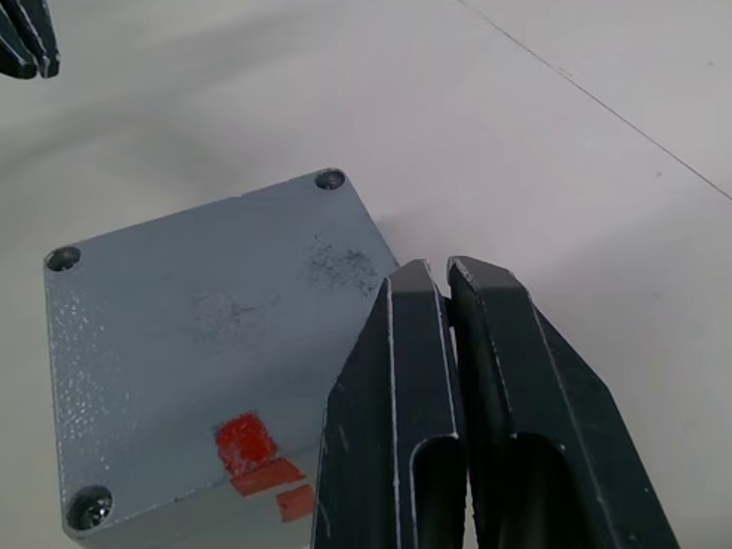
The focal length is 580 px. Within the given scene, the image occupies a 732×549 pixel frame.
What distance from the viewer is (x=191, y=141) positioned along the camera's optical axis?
0.261 m

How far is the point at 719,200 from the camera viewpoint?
9.12 inches

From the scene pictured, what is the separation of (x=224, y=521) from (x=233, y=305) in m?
0.045

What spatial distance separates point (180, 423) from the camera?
11.4cm

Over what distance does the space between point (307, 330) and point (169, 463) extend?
37mm

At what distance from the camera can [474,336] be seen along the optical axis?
74 millimetres

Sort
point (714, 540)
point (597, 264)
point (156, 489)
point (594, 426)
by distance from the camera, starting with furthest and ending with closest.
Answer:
1. point (597, 264)
2. point (714, 540)
3. point (156, 489)
4. point (594, 426)

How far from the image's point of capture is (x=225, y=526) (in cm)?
12.2

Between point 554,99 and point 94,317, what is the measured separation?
23.2cm

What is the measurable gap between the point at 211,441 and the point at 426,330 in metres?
0.058

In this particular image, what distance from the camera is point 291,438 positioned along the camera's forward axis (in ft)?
0.364

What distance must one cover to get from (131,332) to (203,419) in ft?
0.092

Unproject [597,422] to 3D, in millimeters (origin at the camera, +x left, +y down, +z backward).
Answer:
(-25, 16, -63)

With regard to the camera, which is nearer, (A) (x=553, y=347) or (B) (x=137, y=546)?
(A) (x=553, y=347)

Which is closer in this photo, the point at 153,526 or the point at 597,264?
the point at 153,526

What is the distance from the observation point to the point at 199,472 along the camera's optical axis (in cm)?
10.7

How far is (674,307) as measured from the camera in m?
0.201

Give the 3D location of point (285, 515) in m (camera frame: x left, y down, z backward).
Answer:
(0.018, 0.053, -0.130)

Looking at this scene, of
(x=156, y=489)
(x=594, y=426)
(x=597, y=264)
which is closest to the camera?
(x=594, y=426)

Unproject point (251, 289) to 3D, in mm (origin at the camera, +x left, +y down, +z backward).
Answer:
(26, 3, -133)

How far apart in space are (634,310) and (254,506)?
146 millimetres

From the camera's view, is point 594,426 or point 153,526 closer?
point 594,426

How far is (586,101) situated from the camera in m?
0.276
